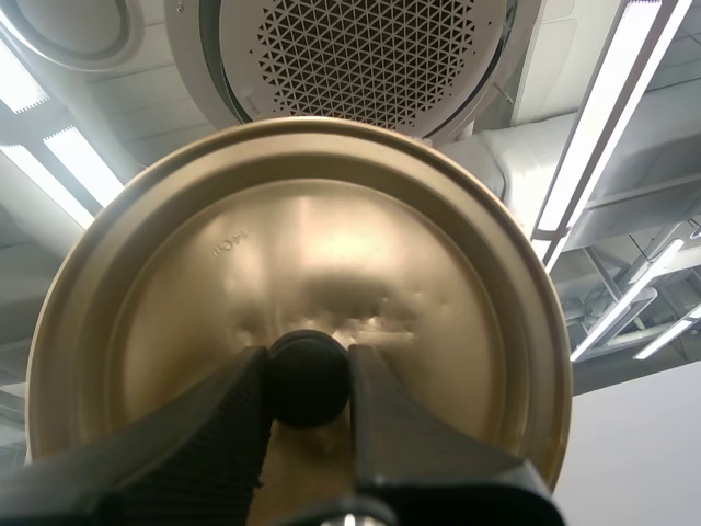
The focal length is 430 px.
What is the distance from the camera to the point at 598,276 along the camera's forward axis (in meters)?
2.716

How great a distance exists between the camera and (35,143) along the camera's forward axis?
985 mm

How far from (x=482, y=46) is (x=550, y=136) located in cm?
82.6

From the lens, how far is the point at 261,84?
978mm

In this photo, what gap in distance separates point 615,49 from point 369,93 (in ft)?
2.143

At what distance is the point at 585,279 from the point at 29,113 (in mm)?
2856

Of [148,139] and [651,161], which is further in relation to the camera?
[148,139]

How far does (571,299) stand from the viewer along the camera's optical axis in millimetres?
2901

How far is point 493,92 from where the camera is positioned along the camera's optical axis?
44.32 inches

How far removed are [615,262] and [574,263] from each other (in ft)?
0.890

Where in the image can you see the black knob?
(308, 363)

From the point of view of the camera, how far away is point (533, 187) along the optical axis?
164.6 cm

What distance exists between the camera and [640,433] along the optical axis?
0.422 m

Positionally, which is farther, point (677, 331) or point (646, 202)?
point (677, 331)

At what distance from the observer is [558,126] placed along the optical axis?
1714 mm

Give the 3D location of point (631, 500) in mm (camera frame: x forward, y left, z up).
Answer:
(402, -260, -227)

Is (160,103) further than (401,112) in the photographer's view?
Yes

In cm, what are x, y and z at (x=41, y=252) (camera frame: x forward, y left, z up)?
(170.3, 128.2, 3.8)
